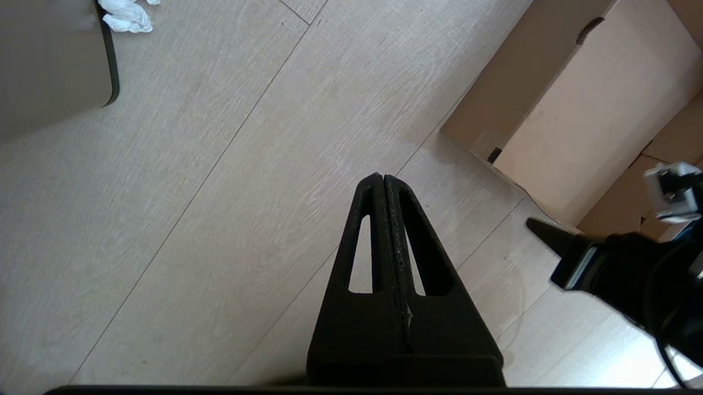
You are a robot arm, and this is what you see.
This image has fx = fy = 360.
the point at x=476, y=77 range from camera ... 47.7 cm
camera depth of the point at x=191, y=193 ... 46.3 cm
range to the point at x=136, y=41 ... 37.9 cm
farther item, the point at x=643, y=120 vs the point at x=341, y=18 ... the point at x=643, y=120
